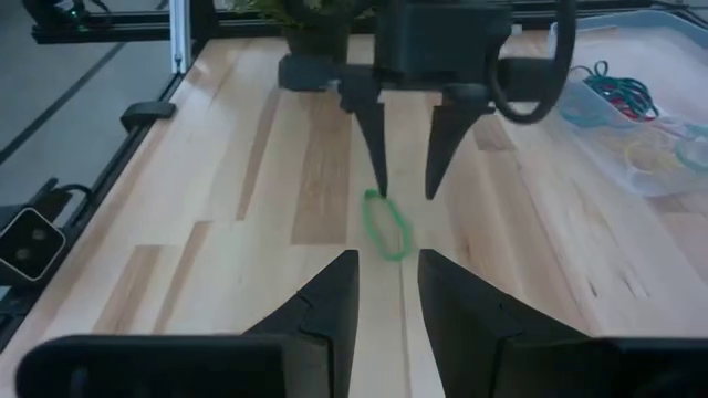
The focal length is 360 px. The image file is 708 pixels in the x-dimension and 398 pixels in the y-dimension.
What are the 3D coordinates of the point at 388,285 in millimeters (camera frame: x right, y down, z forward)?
(24, 63, 267)

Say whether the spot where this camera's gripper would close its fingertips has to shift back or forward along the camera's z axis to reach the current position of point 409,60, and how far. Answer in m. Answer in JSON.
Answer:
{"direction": "forward", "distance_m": 0.092}

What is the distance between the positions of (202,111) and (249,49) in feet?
0.532

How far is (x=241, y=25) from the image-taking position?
0.561 metres

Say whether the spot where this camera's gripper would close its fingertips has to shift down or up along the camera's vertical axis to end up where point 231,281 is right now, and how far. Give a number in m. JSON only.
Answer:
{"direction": "down", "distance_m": 0.043}

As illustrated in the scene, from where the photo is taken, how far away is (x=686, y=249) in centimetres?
28.0

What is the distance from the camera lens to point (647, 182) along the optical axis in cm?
32.4

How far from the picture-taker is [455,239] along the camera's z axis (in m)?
0.294

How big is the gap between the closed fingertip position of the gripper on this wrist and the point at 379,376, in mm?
147

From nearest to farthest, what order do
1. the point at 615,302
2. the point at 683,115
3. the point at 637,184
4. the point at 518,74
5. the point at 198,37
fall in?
1. the point at 518,74
2. the point at 615,302
3. the point at 637,184
4. the point at 683,115
5. the point at 198,37

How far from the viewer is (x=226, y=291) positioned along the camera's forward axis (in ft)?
0.879

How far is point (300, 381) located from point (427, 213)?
28.1 centimetres

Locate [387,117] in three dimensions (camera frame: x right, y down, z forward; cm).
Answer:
(3.6, -9.4, 40.9)

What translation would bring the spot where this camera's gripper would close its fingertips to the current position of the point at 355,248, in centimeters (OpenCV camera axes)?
(-1.1, 1.9, 18.2)

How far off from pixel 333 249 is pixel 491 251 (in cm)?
12.5

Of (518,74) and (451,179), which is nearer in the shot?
(518,74)

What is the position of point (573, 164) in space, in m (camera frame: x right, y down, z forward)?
(0.212, -0.036, 0.348)

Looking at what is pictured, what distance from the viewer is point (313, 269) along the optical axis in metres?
0.278

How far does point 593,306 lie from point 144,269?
1.101 ft

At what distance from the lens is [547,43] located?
518mm

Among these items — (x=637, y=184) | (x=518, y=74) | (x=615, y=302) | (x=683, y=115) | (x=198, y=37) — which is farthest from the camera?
(x=198, y=37)

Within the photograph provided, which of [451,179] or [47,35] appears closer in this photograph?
[451,179]

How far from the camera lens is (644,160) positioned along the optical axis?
1.124 ft

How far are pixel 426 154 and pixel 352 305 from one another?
0.300 meters

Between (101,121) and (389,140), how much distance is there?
344mm

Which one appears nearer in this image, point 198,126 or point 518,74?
point 518,74

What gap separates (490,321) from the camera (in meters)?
0.064
